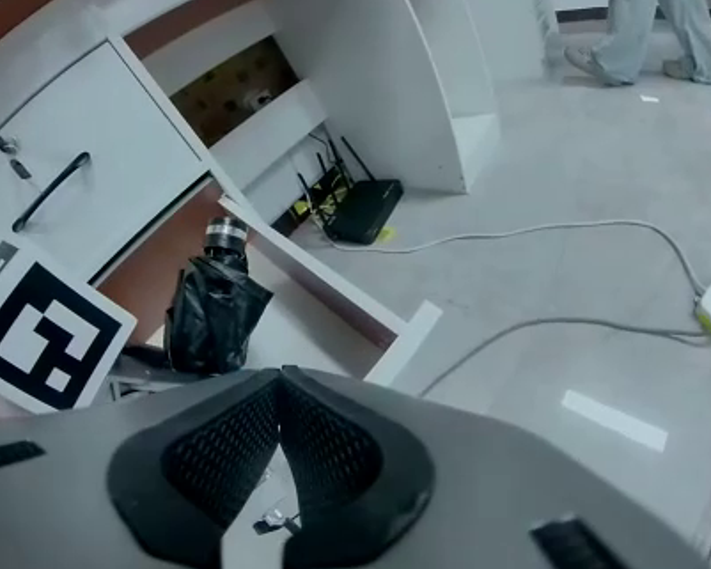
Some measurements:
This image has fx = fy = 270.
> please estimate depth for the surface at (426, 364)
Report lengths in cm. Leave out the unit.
50.8
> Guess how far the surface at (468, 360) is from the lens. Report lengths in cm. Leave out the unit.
48.4
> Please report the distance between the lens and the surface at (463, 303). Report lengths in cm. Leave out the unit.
54.5
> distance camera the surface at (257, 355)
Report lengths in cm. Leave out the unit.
31.0
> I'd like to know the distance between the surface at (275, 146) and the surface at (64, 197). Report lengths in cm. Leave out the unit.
61.9
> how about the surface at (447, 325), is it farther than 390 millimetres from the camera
Yep.
